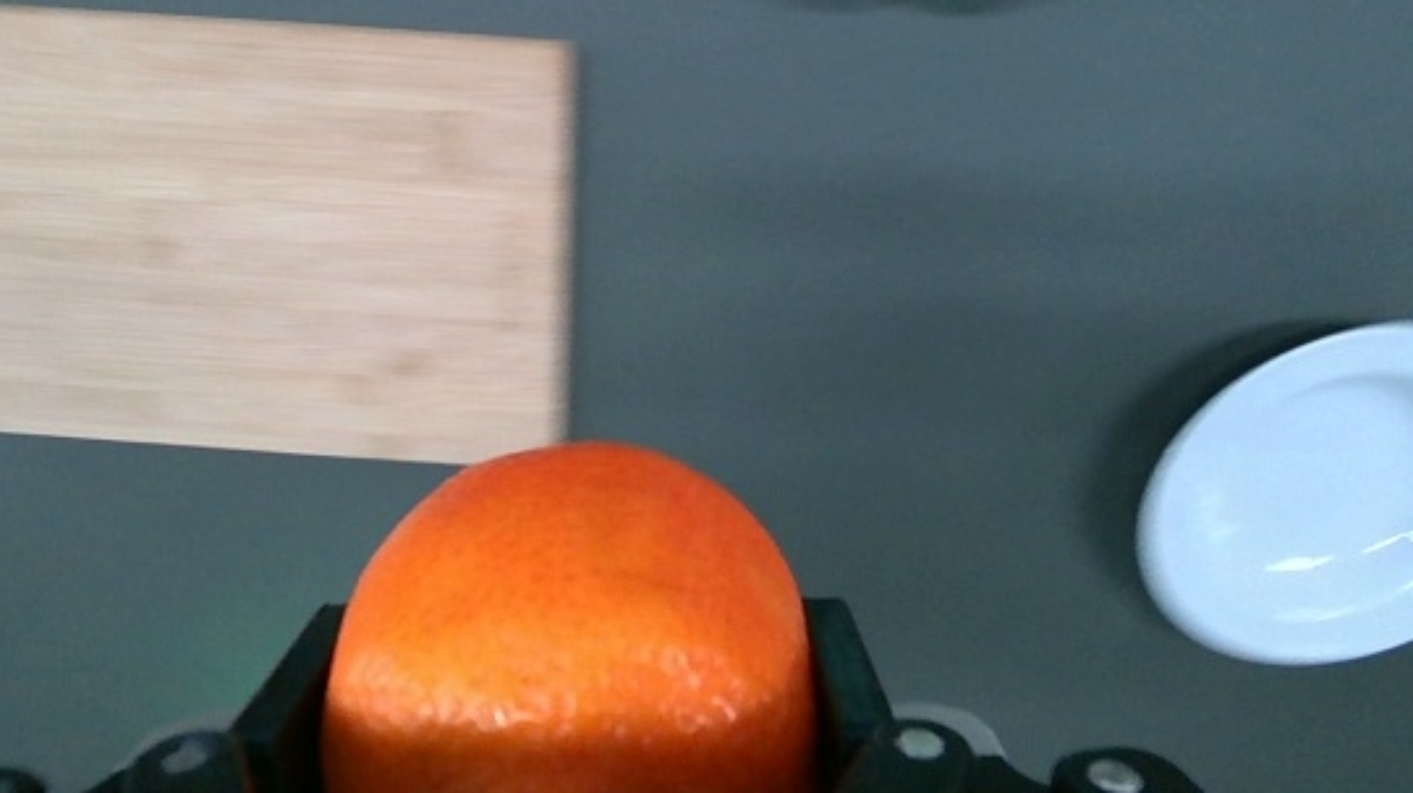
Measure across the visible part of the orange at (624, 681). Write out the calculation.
Physical size ≈ 6.0 cm
Opposite edges: (328, 681), (812, 681)
Apparent size = 812 - 328 = 484 px
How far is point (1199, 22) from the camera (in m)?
0.482
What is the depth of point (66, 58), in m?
0.492
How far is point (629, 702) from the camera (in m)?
0.114
